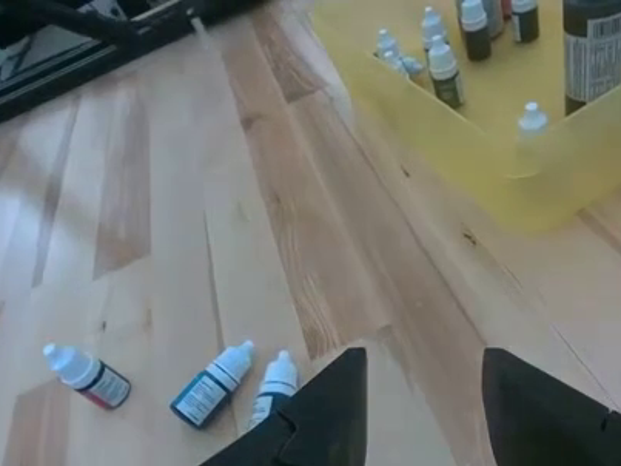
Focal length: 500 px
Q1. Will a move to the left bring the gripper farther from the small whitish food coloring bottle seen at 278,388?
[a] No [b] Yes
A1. a

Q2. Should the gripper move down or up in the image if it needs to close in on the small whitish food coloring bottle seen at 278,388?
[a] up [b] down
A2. b

